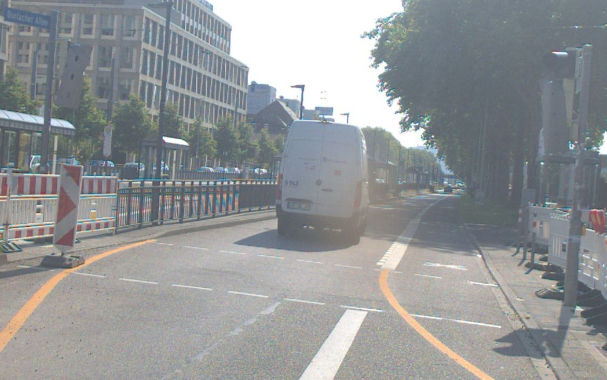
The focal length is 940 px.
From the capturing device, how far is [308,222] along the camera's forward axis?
21.4 m

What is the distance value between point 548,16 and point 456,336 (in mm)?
33616

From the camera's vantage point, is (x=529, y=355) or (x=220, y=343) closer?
(x=220, y=343)

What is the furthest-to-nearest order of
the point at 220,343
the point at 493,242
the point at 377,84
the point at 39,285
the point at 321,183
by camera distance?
the point at 377,84 → the point at 493,242 → the point at 321,183 → the point at 39,285 → the point at 220,343

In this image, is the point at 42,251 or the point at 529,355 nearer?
the point at 529,355

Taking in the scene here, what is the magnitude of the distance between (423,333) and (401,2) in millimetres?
45567

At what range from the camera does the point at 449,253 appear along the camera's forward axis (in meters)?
21.3

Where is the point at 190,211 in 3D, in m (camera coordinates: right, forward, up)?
(-2.67, 22.01, -0.49)

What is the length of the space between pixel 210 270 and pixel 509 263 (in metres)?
8.60

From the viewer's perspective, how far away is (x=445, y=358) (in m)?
8.30

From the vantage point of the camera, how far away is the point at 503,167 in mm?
74959

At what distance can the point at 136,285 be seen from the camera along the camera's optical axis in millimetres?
11130

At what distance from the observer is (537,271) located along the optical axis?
1820 centimetres

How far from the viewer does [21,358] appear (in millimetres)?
6928

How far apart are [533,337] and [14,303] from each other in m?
5.36

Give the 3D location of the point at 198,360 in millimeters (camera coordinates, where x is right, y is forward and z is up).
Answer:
(-813, 7272, -1264)

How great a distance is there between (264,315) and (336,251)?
29.6 feet

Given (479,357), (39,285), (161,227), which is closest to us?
(479,357)

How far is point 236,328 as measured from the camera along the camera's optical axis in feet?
28.9

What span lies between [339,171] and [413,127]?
5451cm

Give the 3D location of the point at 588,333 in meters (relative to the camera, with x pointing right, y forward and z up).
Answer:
(3.11, 10.43, -1.49)

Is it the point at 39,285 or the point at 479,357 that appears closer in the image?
the point at 479,357

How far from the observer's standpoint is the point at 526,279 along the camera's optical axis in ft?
53.7
